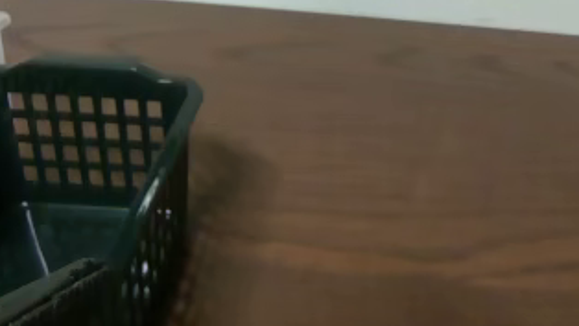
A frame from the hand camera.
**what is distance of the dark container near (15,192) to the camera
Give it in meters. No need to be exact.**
0.37

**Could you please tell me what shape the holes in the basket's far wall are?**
Roughly square, in a grid

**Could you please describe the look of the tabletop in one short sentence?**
The tabletop is brown with a wood-grain look.

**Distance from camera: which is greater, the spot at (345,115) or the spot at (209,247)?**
spot at (345,115)

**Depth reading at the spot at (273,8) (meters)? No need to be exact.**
0.61

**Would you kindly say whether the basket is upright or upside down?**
Upright

